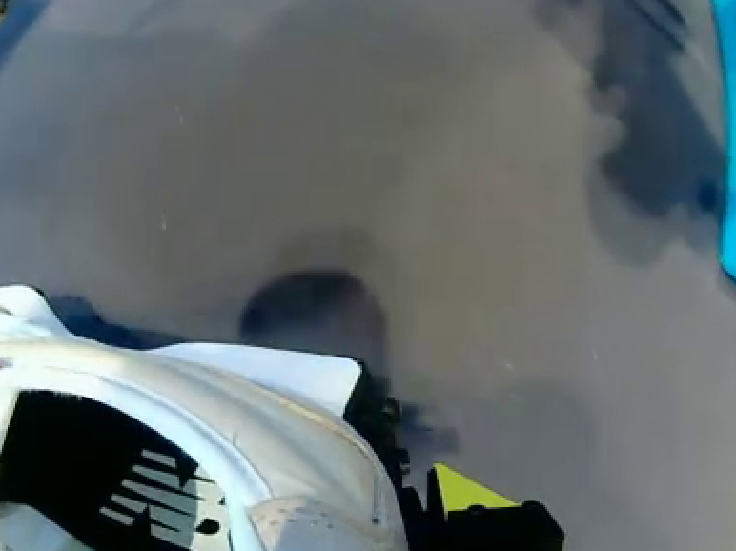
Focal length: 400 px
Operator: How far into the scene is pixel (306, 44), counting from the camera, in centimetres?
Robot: 19.8 centimetres
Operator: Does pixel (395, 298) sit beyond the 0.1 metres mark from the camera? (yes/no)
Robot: yes
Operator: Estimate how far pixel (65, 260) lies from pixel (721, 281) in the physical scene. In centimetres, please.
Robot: 43.0 centimetres
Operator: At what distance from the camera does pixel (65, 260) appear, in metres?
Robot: 0.181 metres
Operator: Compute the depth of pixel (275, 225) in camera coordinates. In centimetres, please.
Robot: 19.1 centimetres
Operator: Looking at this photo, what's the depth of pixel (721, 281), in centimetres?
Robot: 21.0 centimetres
